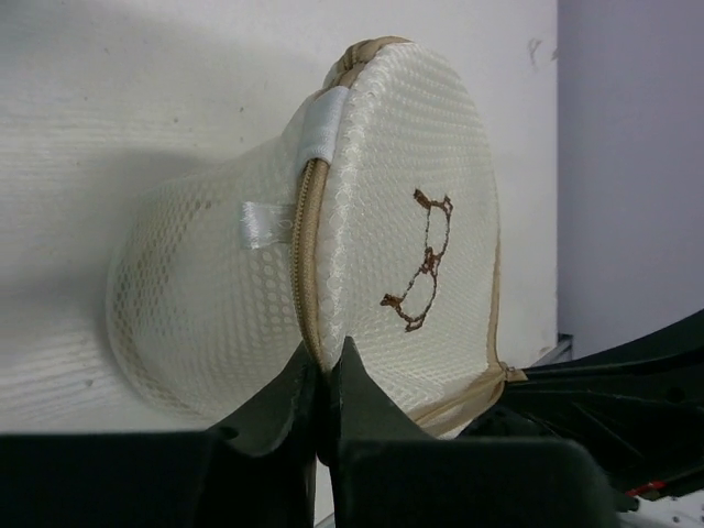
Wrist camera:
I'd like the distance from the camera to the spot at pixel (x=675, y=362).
Around 22 centimetres.
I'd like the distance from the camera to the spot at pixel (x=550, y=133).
Around 63 centimetres.
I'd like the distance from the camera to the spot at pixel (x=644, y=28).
Around 60 centimetres.
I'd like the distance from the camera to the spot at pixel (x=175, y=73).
Around 24 centimetres.
